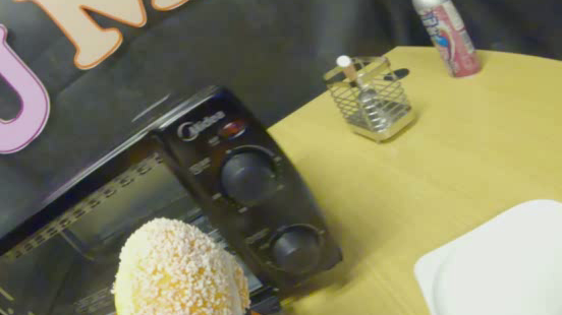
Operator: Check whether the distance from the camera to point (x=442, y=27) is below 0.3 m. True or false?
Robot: false
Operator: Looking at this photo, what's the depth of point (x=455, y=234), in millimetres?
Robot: 265 mm
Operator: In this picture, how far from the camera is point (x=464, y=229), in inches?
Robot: 10.4 in
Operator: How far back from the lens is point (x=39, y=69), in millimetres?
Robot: 551 mm
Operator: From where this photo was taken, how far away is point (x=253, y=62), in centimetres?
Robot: 67.1 cm
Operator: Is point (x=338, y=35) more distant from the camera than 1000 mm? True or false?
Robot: false
